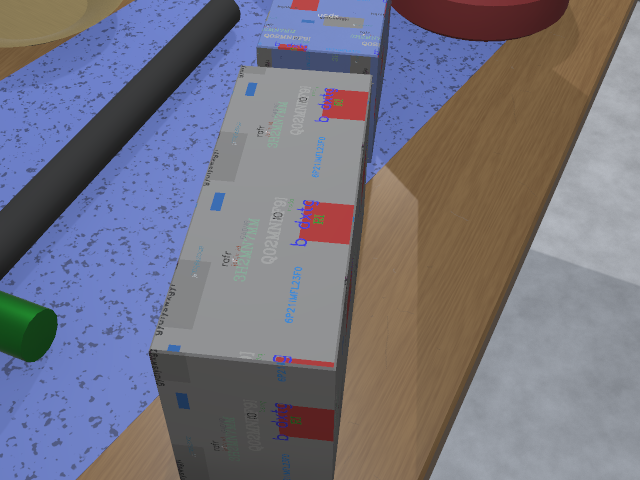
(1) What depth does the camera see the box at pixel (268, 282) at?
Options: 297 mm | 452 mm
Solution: 297 mm
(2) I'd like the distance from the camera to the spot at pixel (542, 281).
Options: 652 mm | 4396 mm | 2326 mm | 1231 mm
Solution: 1231 mm
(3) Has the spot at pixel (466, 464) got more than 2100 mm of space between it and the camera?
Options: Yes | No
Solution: No
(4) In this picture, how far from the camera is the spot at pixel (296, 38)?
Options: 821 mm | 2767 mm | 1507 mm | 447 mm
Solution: 447 mm
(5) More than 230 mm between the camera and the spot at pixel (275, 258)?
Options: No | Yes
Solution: Yes
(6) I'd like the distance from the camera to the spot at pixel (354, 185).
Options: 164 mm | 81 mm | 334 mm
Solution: 334 mm
